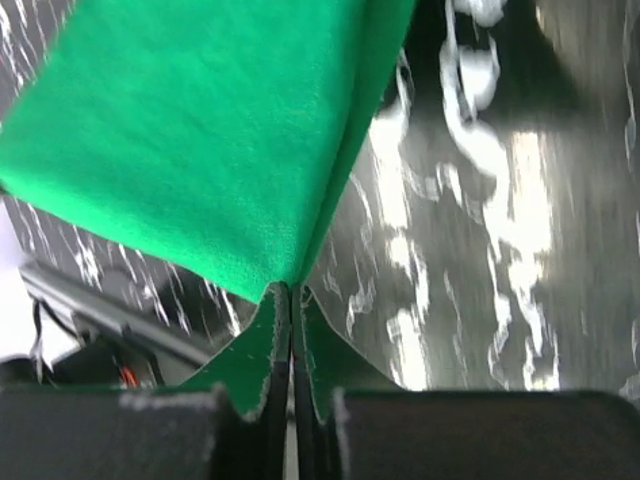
[INFO] pixel (11, 85) distance to camera: 53 cm
[INFO] pixel (481, 64)–pixel (410, 268) distance: 10 cm
[INFO] pixel (410, 268) depth (from camera): 26 cm
[INFO] pixel (481, 64) depth estimate: 19 cm
[INFO] spatial distance pixel (272, 307) to pixel (482, 2): 14 cm
[INFO] true distance pixel (42, 57) to pixel (75, 258): 24 cm
[INFO] pixel (482, 2) camera range: 18 cm
[INFO] closest between pixel (272, 307) and pixel (75, 258): Pixel (272, 307)
